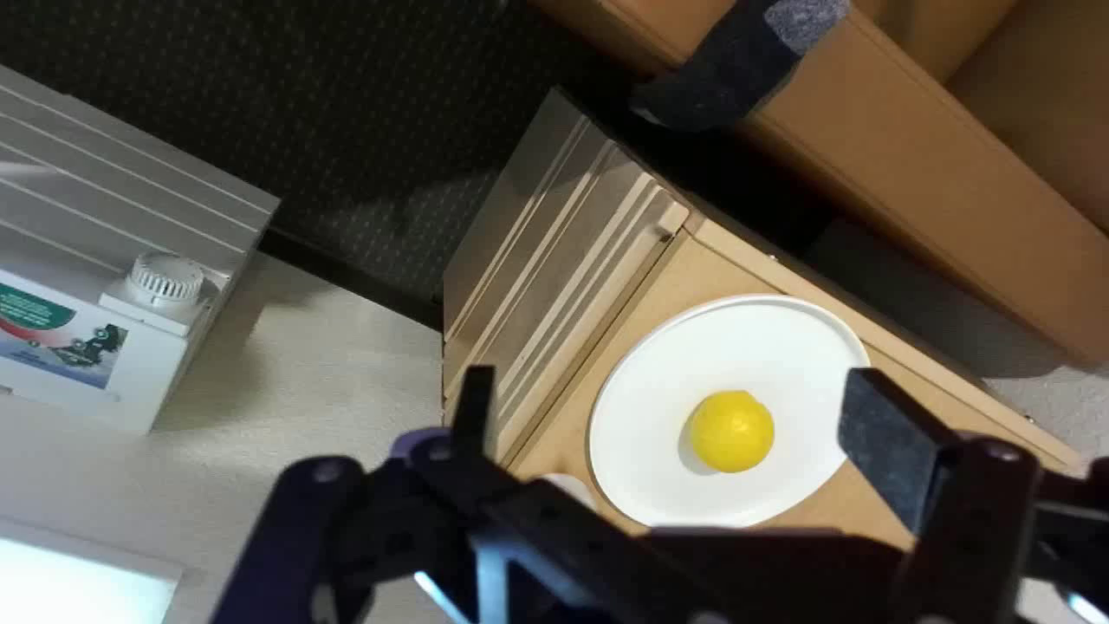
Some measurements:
Along the camera's viewing axis, the plate located at [736, 347] is 55.3 cm out.
The distance between the lens and the yellow fruit located at [731, 431] is 56.0 cm.
The physical width of the yellow fruit located at [731, 431] comes out to 7.6 cm.
